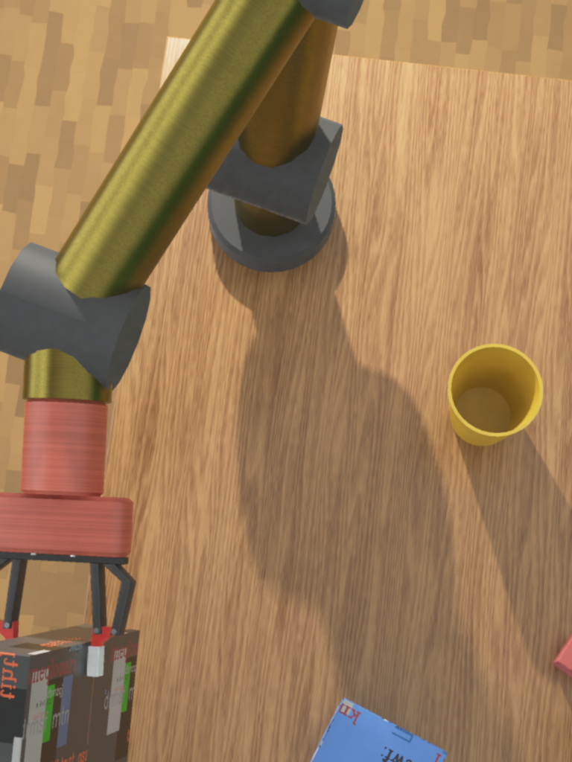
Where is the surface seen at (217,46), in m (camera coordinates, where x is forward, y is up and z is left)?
(1.265, 0.256, 0.053)

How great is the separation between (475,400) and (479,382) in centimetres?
2.1

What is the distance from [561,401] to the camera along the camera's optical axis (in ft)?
5.264

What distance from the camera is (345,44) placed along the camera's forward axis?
257.5 cm

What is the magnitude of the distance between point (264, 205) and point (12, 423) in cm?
103.6

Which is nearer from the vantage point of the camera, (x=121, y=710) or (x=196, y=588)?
(x=121, y=710)

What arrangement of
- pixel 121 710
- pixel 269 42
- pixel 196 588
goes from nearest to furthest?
pixel 269 42
pixel 121 710
pixel 196 588

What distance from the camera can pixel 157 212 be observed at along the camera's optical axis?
4.296 feet

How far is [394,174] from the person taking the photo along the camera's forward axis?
1661 millimetres

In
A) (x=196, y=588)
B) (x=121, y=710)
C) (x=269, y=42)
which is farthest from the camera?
(x=196, y=588)

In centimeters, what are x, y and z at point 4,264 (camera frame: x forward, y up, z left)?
(248.3, 17.5, 42.3)

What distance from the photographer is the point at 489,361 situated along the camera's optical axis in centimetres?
154.1

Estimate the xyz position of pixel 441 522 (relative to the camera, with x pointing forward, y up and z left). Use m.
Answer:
(1.575, -0.135, -0.148)

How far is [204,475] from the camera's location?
1584mm

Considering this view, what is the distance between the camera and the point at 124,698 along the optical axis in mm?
1457

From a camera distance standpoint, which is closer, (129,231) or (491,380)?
(129,231)

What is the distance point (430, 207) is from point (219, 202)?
21.3 cm

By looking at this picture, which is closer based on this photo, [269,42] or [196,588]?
[269,42]

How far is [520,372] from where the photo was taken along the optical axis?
1.532 m

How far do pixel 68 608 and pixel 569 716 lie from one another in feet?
3.300

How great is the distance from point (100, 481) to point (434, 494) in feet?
1.213

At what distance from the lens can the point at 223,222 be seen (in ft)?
5.283

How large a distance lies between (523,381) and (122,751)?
49.8cm
